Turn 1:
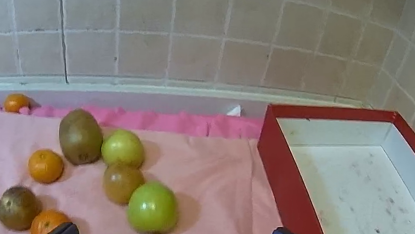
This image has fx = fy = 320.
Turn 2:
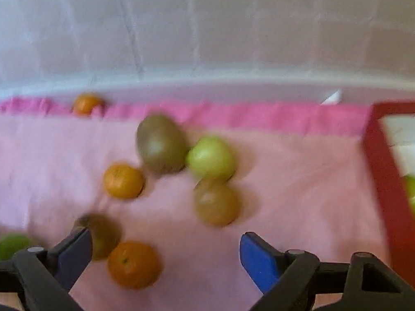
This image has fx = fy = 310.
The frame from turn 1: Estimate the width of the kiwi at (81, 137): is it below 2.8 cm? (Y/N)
N.
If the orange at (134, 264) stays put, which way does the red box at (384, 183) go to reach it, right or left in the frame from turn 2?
left
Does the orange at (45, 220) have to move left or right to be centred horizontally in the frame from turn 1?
right
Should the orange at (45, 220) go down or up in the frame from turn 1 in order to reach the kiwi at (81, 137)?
up
